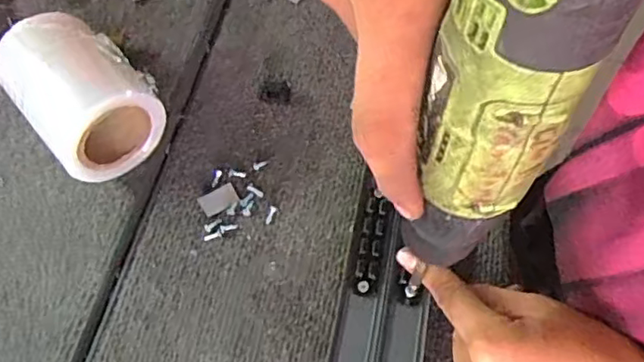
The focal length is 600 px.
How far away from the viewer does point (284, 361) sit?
382 millimetres

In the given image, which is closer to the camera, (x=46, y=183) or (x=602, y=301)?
(x=602, y=301)

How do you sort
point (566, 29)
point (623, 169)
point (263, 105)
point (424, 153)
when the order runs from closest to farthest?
point (566, 29) → point (424, 153) → point (623, 169) → point (263, 105)

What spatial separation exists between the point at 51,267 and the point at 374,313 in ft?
0.722

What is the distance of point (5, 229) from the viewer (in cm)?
42.6

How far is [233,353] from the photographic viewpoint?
0.385 meters

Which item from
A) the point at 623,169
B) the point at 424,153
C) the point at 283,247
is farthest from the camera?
the point at 283,247

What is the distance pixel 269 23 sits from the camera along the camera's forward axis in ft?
1.705

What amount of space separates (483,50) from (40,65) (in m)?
0.324

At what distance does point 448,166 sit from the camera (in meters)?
0.219

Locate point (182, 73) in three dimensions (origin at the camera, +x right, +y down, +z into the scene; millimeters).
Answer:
(-114, -88, 493)

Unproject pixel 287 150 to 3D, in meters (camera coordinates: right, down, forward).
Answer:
(-0.026, -0.023, 0.457)

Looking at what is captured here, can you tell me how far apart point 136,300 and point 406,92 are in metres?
0.266

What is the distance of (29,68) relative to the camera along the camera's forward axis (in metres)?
0.402

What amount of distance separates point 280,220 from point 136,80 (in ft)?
0.456

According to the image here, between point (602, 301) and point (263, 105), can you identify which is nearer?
point (602, 301)

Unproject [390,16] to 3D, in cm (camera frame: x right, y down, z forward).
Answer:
(2.3, -5.5, 20.1)

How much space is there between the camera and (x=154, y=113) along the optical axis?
16.55 inches

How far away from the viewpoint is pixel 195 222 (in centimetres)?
42.8

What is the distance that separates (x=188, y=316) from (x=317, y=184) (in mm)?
130

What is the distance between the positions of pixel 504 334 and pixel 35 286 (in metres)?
0.299

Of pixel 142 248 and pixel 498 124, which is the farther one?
pixel 142 248

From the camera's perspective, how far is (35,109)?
0.409m
